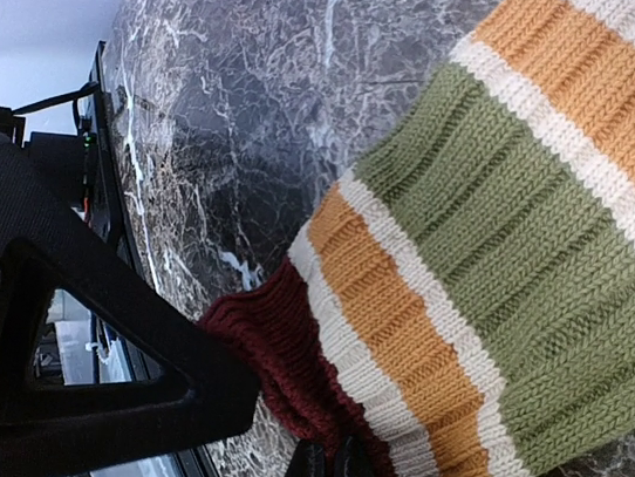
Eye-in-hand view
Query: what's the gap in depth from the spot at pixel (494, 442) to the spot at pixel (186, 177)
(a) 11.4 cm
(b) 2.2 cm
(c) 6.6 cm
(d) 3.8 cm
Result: a
